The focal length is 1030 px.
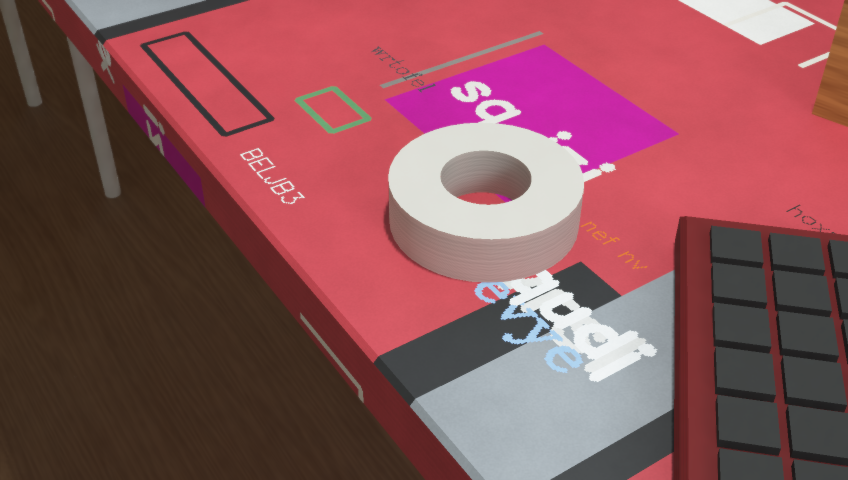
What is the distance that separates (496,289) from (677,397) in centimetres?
7.4

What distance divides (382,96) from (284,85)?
43 mm

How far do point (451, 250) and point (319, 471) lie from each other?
1.110m

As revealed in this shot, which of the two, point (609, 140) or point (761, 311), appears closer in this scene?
point (761, 311)

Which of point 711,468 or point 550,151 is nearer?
point 711,468

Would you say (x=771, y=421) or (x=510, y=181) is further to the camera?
(x=510, y=181)

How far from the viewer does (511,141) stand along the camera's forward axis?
37.8 centimetres

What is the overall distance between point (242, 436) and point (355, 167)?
111.1 cm

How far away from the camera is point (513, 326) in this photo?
33.1 cm

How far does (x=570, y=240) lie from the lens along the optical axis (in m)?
0.356

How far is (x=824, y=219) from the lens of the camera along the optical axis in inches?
14.71

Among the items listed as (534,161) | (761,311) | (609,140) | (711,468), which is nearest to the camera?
(711,468)

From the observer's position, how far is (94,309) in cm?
163.8

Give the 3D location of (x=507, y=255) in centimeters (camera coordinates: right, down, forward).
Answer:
(2.8, 0.5, 34.0)

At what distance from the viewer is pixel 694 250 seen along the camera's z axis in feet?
1.111

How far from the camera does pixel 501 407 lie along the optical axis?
305 millimetres

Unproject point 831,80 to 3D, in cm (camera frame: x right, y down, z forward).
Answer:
(16.4, -6.4, 41.4)

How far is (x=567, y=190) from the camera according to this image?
13.97 inches

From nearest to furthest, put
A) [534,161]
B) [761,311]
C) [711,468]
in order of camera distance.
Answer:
[711,468], [761,311], [534,161]

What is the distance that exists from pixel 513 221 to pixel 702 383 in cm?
8.4

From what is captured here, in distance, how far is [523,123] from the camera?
1.382 ft

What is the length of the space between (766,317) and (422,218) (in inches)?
4.44

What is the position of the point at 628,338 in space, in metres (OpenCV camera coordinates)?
(0.065, 0.031, 0.327)
